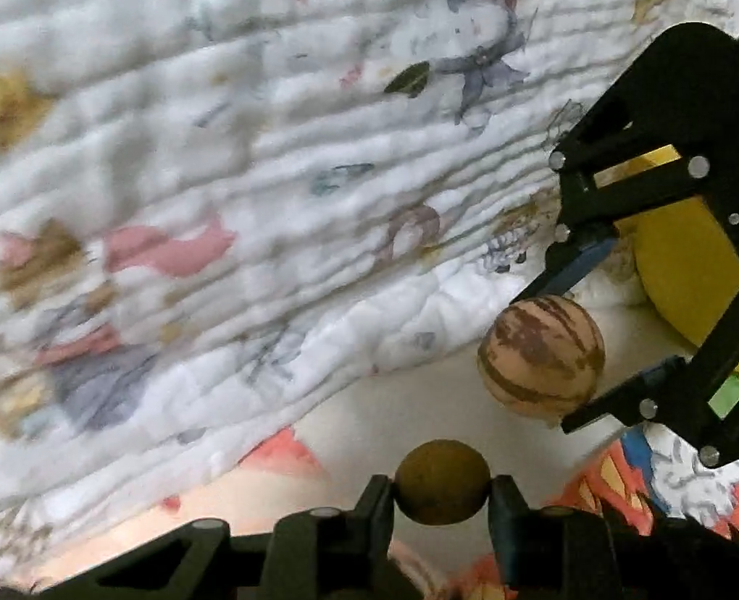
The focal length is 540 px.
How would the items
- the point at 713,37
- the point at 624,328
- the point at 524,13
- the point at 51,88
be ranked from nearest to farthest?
the point at 51,88
the point at 713,37
the point at 524,13
the point at 624,328

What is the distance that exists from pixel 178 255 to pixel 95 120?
0.167ft

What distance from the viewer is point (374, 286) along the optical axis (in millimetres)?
232

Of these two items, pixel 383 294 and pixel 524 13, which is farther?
pixel 383 294

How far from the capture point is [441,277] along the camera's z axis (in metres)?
0.264

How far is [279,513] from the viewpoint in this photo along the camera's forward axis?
0.192m

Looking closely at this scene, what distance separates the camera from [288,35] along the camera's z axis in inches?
5.56

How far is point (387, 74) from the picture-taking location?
0.553ft

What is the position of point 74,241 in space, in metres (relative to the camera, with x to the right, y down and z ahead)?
(-0.081, -0.018, 0.131)

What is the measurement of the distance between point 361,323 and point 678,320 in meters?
0.181

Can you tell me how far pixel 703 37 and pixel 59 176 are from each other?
0.193m

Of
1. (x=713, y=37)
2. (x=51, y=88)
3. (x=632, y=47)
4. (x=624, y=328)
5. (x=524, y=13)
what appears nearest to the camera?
(x=51, y=88)

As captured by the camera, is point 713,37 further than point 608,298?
No

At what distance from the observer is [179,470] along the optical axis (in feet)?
0.622

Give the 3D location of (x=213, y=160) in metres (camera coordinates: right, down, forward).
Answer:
(-0.046, -0.041, 0.149)

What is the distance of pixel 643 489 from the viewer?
19.7 cm

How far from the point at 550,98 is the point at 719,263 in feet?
0.380

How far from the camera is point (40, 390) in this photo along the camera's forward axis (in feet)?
0.473

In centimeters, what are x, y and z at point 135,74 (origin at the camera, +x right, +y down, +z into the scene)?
(-6.1, -5.9, 12.1)

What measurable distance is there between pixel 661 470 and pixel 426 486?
12.9 centimetres

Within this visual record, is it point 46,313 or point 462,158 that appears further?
point 462,158

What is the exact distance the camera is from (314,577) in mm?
78

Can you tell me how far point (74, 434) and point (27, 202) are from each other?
81 mm
